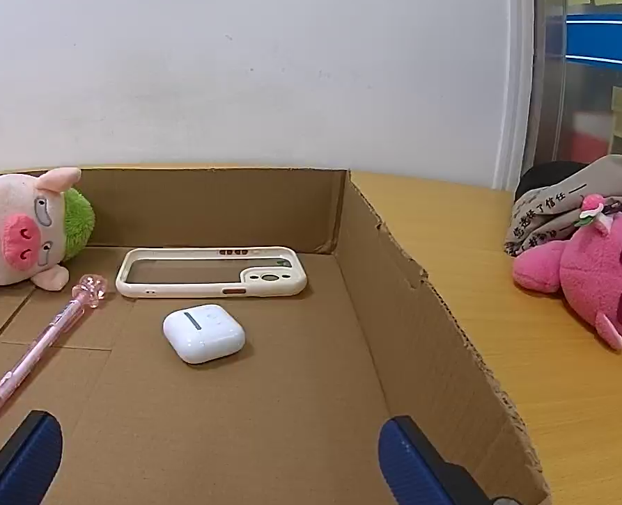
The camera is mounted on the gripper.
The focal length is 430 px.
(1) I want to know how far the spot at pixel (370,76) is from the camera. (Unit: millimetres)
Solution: About 817 millimetres.
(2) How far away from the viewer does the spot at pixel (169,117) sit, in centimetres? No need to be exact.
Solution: About 79 centimetres.
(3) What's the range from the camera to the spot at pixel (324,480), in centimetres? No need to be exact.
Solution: About 18 centimetres.
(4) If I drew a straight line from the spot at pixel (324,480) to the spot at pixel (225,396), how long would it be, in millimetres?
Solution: About 75 millimetres.
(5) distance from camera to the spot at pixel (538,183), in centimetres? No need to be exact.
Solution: About 68 centimetres.
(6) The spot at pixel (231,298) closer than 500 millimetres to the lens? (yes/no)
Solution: Yes.
